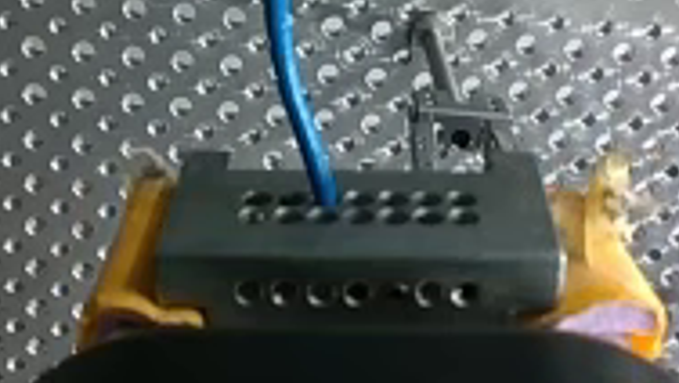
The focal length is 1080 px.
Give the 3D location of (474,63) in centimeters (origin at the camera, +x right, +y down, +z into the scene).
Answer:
(5.6, -5.3, 44.4)

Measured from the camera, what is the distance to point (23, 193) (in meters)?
0.466

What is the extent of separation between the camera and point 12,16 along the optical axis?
0.435 meters

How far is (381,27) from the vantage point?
43.9 centimetres

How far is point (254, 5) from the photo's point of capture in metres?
0.433

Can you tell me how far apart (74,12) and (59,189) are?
7.9 cm

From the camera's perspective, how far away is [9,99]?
1.471 feet

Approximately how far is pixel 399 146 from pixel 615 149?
92 millimetres

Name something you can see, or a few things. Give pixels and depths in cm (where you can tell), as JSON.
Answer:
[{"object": "dark grey connector", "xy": [348, 225]}, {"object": "clip post", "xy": [453, 121], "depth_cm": 33.5}]

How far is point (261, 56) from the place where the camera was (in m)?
0.442

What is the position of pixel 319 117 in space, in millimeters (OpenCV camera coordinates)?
(-8, -31, 453)

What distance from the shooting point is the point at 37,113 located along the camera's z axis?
45.1 cm

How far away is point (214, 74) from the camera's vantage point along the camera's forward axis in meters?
0.445
